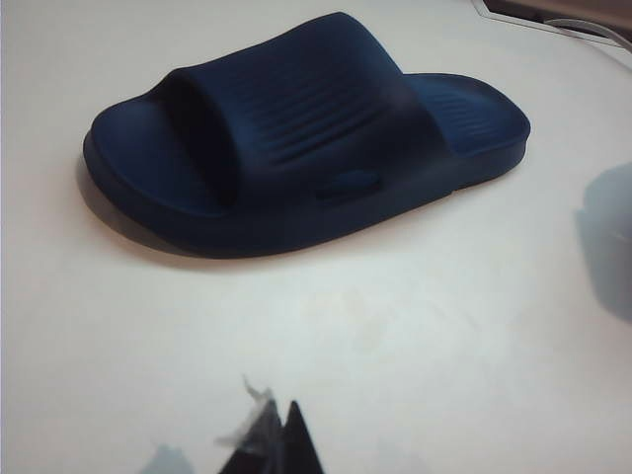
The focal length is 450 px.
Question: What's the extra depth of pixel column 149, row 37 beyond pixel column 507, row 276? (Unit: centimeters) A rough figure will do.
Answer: Roughly 8 centimetres.

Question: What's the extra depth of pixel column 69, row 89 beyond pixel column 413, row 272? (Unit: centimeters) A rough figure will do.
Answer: Roughly 4 centimetres.

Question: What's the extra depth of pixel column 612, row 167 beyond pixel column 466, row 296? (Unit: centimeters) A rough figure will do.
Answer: Roughly 11 centimetres.

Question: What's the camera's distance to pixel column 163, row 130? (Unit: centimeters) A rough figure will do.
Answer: Depth: 23 centimetres.

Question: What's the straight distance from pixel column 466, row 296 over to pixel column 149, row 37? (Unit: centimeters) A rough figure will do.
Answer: Roughly 28 centimetres.

